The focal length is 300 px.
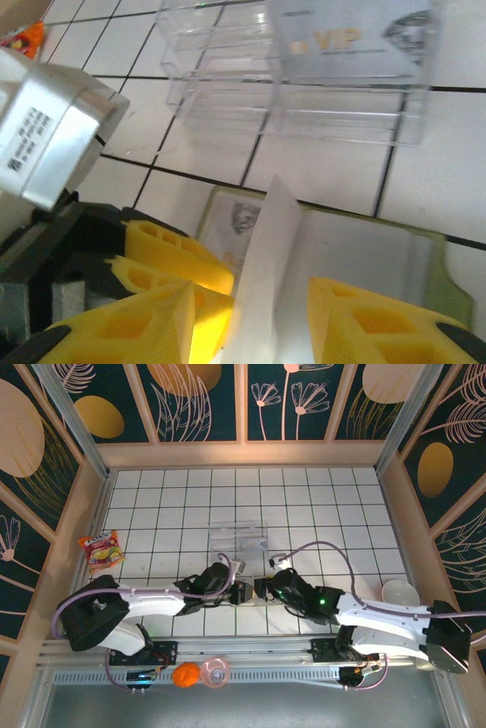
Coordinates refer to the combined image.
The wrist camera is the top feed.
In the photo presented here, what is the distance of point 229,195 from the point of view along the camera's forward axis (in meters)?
0.235

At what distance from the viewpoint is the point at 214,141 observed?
0.866 ft

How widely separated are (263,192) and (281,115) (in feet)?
0.217

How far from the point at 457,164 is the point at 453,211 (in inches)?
1.20

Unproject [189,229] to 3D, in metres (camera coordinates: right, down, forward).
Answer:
(-0.043, 0.036, 0.242)

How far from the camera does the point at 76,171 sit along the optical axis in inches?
3.92

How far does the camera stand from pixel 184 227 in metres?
0.244

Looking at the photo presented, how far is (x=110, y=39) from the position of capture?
401mm

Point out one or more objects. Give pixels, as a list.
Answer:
- clear tray [228,68]

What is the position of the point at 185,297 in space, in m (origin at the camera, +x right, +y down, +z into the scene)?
(-0.016, 0.031, 0.083)

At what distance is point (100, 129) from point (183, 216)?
0.157m

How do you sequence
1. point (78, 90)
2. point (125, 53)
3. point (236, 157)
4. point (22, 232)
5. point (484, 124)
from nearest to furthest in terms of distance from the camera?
point (78, 90), point (22, 232), point (484, 124), point (236, 157), point (125, 53)

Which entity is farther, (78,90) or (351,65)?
(351,65)

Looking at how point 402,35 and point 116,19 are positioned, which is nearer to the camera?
point 402,35

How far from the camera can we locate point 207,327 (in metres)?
0.115

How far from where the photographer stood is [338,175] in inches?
8.19

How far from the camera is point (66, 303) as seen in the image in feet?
0.329

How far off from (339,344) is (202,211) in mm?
188
